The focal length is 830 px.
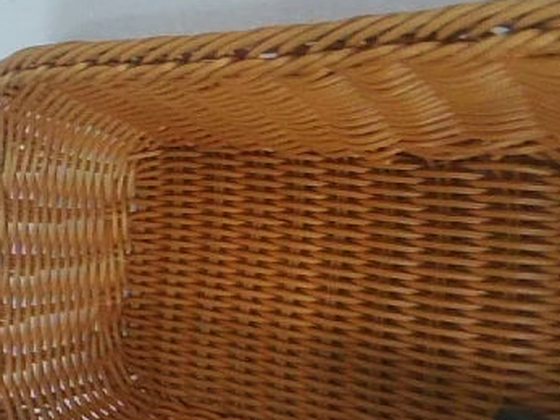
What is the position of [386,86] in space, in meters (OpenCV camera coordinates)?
(0.033, -0.038, 0.263)

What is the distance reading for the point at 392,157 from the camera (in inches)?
12.69

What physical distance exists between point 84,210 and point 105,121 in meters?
0.045

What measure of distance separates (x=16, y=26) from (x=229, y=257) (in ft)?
0.675

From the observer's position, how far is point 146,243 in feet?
1.279

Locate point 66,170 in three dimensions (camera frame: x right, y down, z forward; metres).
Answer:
(-0.099, -0.019, 0.380)

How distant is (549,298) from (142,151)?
0.195 metres

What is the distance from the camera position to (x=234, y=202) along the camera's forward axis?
36.4 cm

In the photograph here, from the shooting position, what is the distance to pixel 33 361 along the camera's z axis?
37.2 centimetres

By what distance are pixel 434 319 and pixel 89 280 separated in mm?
167

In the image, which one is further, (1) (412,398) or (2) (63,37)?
(2) (63,37)

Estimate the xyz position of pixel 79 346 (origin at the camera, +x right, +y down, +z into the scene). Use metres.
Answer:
(-0.096, 0.065, 0.387)

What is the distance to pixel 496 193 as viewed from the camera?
30.4 cm

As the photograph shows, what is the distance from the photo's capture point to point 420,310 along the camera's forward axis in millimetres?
315

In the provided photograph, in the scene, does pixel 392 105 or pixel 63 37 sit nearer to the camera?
pixel 392 105

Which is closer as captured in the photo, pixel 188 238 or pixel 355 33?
pixel 355 33

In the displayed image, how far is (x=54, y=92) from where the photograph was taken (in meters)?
0.350

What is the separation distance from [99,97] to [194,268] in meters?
0.088

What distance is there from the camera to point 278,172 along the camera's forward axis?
1.157 feet

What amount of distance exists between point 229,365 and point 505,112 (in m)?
0.164

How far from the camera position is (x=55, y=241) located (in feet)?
1.235
